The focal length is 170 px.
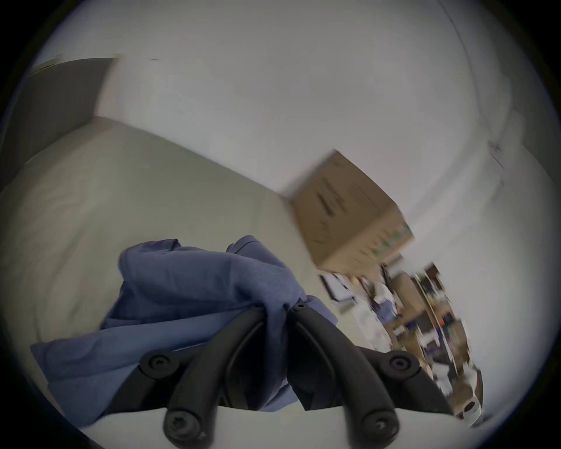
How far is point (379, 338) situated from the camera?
60.9 cm

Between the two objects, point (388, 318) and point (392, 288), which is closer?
point (388, 318)

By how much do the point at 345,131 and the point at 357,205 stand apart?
52.4 centimetres

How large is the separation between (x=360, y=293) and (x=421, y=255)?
215.8 centimetres

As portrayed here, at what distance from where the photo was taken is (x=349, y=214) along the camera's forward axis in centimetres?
76.7

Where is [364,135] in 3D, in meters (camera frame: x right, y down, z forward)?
(0.564, -0.608, 0.929)

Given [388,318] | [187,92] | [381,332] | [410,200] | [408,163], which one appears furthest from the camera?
[410,200]

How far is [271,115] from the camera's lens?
0.77 m

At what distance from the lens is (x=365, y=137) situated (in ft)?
3.08

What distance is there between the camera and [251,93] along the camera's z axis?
666mm

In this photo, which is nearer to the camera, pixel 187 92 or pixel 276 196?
pixel 187 92

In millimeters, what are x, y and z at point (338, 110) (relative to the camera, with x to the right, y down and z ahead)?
(342, -681, 791)

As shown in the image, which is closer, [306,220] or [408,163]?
[306,220]

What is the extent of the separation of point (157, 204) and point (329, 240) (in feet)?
2.47

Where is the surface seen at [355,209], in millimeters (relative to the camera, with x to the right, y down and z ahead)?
(358, -78, 748)

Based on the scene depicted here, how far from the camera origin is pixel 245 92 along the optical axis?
2.151 ft

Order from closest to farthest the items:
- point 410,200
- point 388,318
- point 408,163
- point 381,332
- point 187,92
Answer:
point 187,92
point 381,332
point 388,318
point 408,163
point 410,200

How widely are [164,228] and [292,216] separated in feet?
2.47

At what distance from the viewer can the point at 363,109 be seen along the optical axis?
2.609 ft

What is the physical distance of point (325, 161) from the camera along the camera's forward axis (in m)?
1.04

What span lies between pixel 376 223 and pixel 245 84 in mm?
915

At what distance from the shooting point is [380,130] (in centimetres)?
90.5

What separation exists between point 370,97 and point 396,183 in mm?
855
